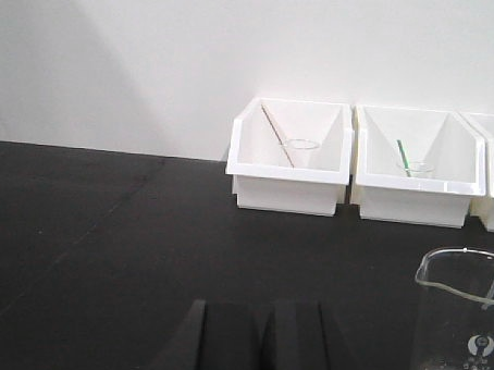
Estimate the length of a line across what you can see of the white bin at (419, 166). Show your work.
Real span ~ 15.3 cm
Opposite edges: (357, 163), (485, 171)
Span in the image = sqrt((485 - 357)**2 + (171 - 163)**2) = 128 px
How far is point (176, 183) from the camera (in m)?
0.792
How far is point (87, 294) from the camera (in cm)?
49.9
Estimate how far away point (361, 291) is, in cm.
52.4
